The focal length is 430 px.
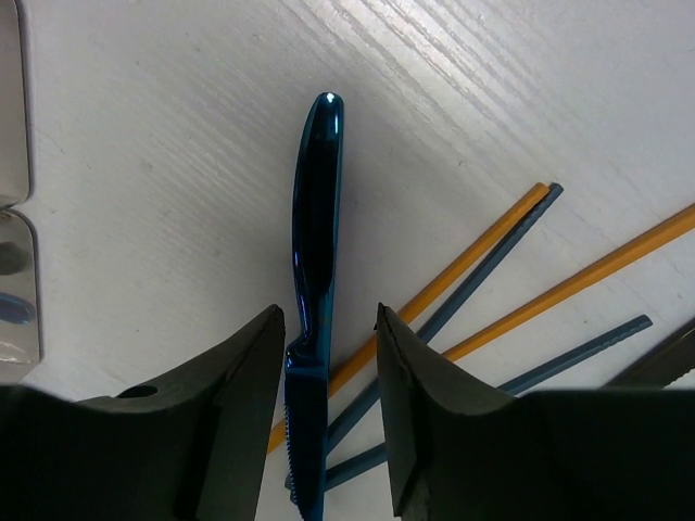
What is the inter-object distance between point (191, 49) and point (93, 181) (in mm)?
63

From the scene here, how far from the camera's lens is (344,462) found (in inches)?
8.42

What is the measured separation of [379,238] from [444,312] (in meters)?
0.042

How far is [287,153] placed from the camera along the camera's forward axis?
0.154m

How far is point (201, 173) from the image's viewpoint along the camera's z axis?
15.8 cm

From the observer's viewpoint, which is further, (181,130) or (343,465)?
(343,465)

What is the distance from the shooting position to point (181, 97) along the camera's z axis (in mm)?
147

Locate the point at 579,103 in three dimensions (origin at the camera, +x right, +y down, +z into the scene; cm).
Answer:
(8.0, -5.6, 14.5)

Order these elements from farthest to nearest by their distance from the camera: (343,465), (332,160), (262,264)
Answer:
(343,465), (262,264), (332,160)

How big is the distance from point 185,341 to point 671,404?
185 mm

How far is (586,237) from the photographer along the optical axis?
6.45 inches

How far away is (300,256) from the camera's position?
0.522 feet

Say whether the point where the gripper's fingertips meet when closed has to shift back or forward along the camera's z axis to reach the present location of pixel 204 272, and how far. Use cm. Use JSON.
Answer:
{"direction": "forward", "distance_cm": 2.5}

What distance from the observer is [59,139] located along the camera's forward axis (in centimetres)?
15.4

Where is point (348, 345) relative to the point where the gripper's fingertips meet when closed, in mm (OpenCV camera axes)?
(6, 18, 37)

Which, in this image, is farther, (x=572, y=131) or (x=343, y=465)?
(x=343, y=465)

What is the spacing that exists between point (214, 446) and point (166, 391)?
13 mm

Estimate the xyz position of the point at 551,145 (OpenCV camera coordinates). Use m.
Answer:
(0.072, -0.043, 0.150)

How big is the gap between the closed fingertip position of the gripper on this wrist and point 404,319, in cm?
4.2

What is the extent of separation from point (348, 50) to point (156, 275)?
0.115 meters

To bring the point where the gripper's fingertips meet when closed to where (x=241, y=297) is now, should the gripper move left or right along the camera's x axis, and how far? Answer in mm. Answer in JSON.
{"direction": "left", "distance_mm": 38}

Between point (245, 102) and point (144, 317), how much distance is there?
10.2cm

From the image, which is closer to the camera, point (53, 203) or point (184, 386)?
point (184, 386)

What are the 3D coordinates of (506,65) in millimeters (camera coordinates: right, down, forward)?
(53, -67, 141)

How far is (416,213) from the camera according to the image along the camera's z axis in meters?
0.162

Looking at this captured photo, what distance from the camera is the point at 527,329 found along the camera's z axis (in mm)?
181

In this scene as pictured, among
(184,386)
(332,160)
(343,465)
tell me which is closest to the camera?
(184,386)
